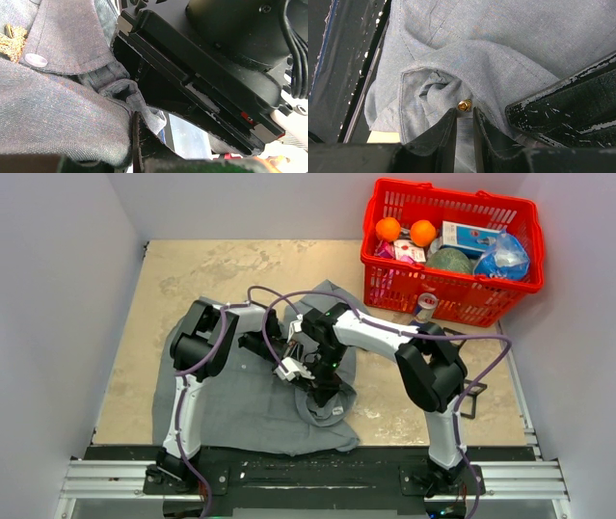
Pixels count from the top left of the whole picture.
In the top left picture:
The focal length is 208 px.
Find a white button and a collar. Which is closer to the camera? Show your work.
White button: pixel (35, 60), depth: about 11.9 cm
Collar: pixel (68, 21), depth: about 14.2 cm
Compare the depths: 11.9 < 14.2
Answer: white button
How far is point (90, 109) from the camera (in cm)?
9.4
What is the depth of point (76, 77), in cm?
12.4
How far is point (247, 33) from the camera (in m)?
0.085
